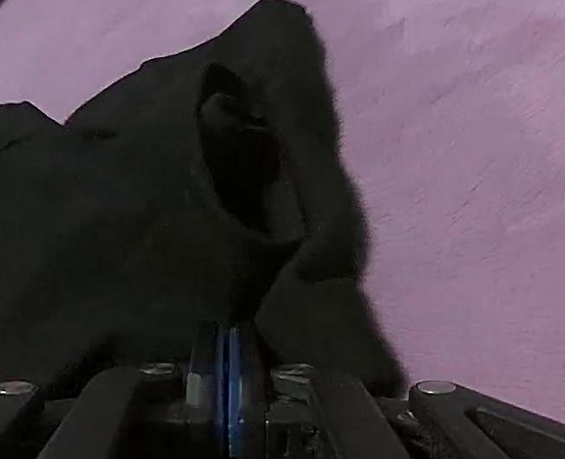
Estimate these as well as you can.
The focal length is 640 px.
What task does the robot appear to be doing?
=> Handling or folding a garment
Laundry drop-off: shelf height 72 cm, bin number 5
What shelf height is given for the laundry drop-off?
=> The shelf height given is 72 cm.
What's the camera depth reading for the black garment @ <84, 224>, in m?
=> 0.235
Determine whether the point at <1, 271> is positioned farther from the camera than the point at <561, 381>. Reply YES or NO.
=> YES.
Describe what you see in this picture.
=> A piece of black fabric, likely a garment, lies on a pinkish-purple surface, with dark gripper parts along the bottom edge.
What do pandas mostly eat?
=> Pandas mostly eat bamboo.
